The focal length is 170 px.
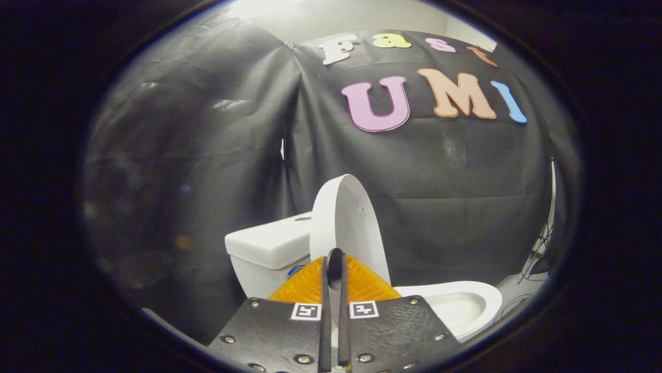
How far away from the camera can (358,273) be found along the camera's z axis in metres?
0.108

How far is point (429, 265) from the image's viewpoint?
1.942 ft

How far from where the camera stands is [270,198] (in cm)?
58.1

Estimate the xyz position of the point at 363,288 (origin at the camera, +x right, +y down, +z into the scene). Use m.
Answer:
(0.018, 0.068, 0.089)

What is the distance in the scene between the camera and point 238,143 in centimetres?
47.3

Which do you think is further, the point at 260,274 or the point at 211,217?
the point at 211,217

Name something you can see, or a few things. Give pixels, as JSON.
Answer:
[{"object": "pale floor", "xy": [517, 290]}]

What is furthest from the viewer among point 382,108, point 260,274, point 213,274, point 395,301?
point 382,108

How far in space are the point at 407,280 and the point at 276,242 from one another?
72.2cm

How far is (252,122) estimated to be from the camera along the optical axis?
0.514 m

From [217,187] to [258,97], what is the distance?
456 mm

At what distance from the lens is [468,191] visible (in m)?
0.527

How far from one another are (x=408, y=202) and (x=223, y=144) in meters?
0.713

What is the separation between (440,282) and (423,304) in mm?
787

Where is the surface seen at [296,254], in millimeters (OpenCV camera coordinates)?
(-47, 84, 188)

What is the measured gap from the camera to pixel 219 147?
42.7cm

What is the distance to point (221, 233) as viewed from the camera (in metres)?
0.413

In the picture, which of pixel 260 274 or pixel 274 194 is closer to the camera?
pixel 260 274
